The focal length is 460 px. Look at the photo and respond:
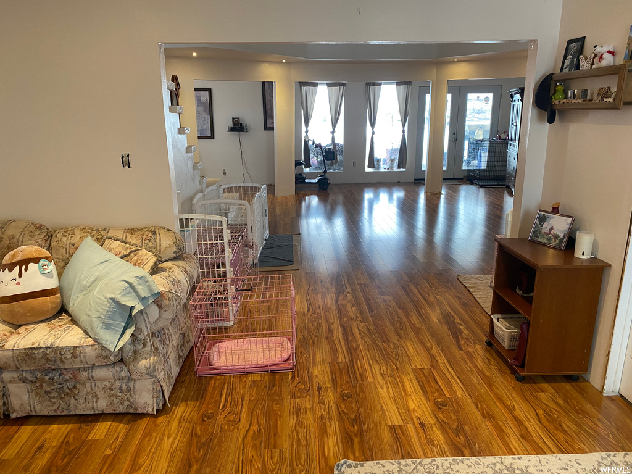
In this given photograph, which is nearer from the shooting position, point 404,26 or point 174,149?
point 404,26

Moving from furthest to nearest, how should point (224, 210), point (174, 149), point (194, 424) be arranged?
point (224, 210)
point (174, 149)
point (194, 424)

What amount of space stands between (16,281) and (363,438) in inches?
76.3

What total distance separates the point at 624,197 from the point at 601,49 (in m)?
0.78

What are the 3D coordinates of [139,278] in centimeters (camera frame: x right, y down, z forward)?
(-87, 21, 227)

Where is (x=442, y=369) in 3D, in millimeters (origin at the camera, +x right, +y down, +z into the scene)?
(782, 820, 2830)

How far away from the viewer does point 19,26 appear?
9.15 feet

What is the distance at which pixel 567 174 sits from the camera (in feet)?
9.19

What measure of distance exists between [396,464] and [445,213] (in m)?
5.47

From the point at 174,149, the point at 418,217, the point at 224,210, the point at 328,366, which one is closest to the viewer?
the point at 328,366

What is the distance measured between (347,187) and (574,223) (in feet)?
22.4

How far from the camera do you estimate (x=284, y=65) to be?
781cm

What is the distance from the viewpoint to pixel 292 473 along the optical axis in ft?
6.64

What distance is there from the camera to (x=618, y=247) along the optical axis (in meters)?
2.37

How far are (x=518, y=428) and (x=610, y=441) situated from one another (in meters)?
0.41

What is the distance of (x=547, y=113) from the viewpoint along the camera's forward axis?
2.88 m

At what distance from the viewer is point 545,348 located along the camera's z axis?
258 cm

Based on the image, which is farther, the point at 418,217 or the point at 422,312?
the point at 418,217

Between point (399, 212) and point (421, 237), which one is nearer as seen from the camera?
point (421, 237)

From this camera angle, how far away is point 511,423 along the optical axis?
2330 mm

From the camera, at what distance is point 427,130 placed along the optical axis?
9.67 m

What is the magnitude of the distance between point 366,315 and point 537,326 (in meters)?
1.34

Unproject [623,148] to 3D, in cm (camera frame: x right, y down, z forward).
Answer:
(157, -45, 233)
